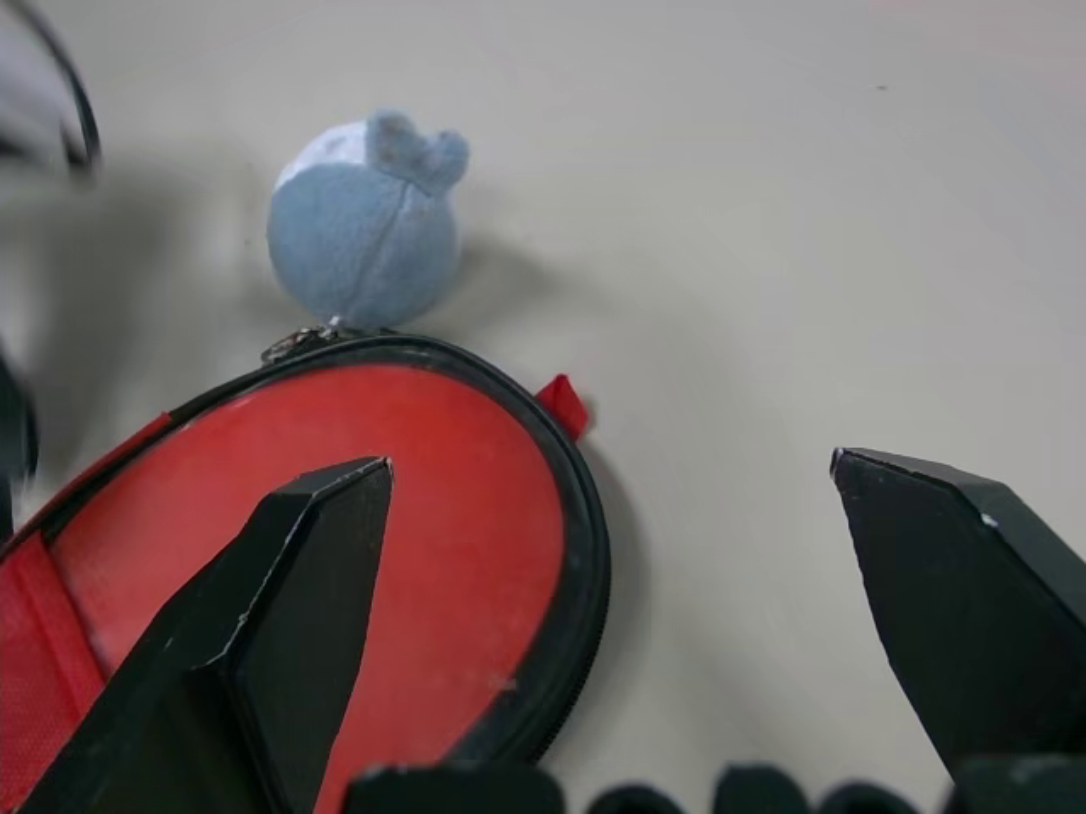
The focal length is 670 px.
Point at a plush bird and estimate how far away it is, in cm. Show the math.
Position in the image: (360, 219)
Opposite edges: (352, 327), (376, 113)
Size in pixels = √((376 − 352)² + (327 − 113)²) = 215 px
True size ≈ 8.4 cm
Distance = focal length × true size / size in pixels = 670 × 8.4 / 215 = 26.2 cm
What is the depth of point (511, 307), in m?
0.292
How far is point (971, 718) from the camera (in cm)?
7.0
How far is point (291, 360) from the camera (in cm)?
26.0
